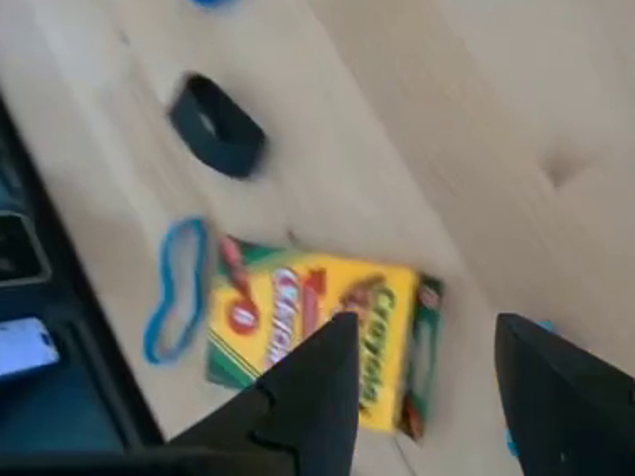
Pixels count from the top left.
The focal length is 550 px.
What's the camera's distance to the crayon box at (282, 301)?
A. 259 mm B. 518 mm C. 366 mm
A.

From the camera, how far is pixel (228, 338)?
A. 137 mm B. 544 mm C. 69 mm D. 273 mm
D.

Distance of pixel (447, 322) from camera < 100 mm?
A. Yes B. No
B.

